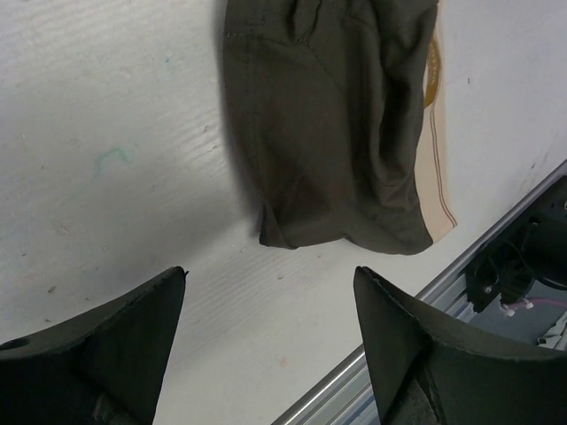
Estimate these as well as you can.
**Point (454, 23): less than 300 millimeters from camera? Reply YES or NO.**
YES.

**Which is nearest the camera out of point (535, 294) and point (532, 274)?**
Point (532, 274).

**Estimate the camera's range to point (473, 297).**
Around 364 millimeters.

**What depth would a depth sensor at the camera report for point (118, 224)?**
Around 160 millimeters.

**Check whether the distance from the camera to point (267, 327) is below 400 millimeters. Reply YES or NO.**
YES.

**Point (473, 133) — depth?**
Around 291 millimeters.

